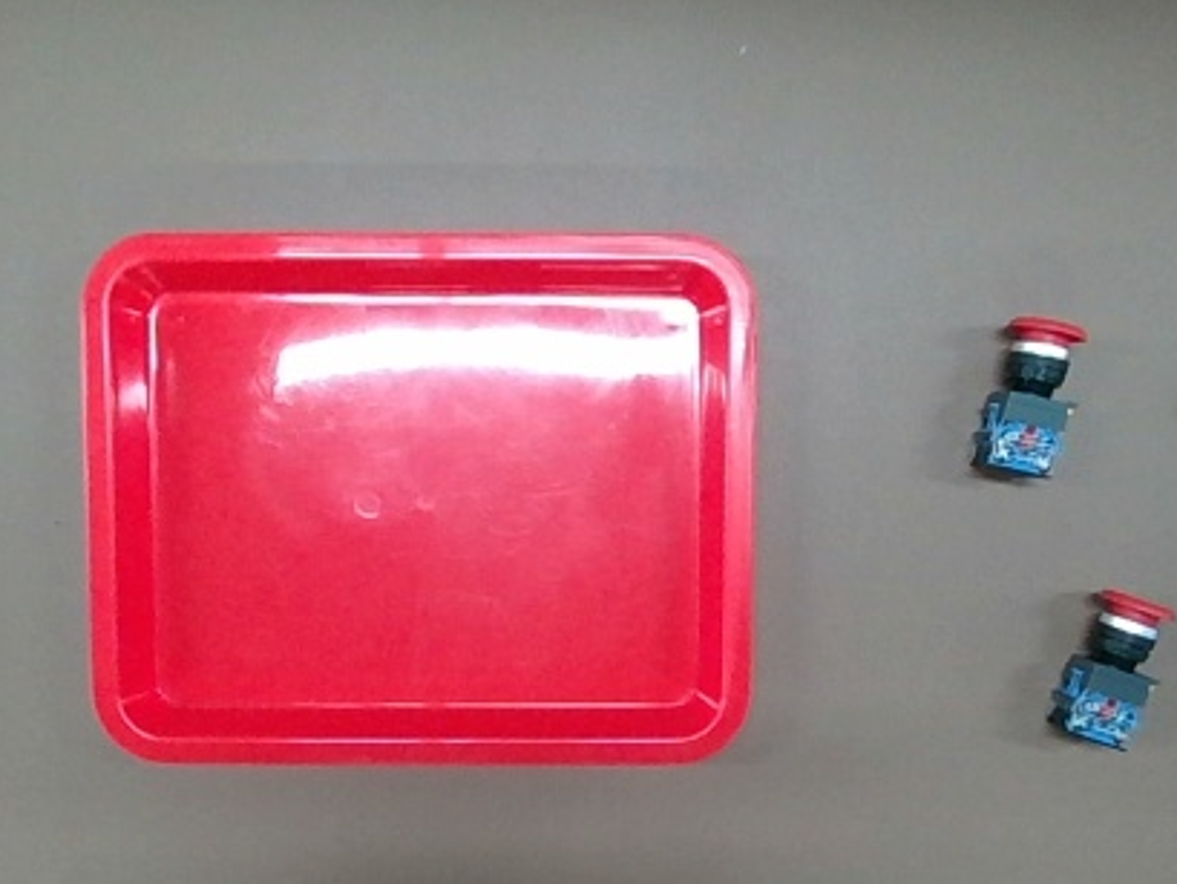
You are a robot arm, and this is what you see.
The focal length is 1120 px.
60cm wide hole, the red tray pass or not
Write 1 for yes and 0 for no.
1
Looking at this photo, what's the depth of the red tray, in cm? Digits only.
57.9
